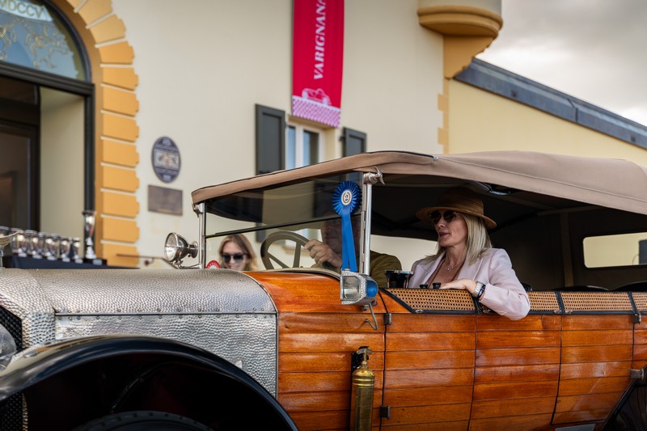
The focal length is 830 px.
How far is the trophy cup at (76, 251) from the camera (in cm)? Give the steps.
Edges: (77, 237), (75, 262)
Real span ≈ 23.6 cm
Span in pixels = √((77 − 75)² + (262 − 237)²) = 25 px
Depth = focal length × real span / span in pixels = 830 × 23.6 / 25 = 783.5 cm
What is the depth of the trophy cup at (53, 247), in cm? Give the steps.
Edges: (52, 234), (53, 259)
Real span ≈ 23.3 cm
Span in pixels = √((53 − 52)² + (259 − 234)²) = 25 px
Depth = focal length × real span / span in pixels = 830 × 23.3 / 25 = 773.6 cm
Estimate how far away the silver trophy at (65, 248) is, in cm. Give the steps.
Edges: (65, 237), (64, 261)
Real span ≈ 22.7 cm
Span in pixels = √((65 − 64)² + (261 − 237)²) = 24 px
Depth = focal length × real span / span in pixels = 830 × 22.7 / 24 = 785.0 cm
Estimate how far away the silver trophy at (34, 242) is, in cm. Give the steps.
Edges: (32, 230), (34, 257)
Real span ≈ 24.3 cm
Span in pixels = √((34 − 32)² + (257 − 230)²) = 27 px
Depth = focal length × real span / span in pixels = 830 × 24.3 / 27 = 747.0 cm
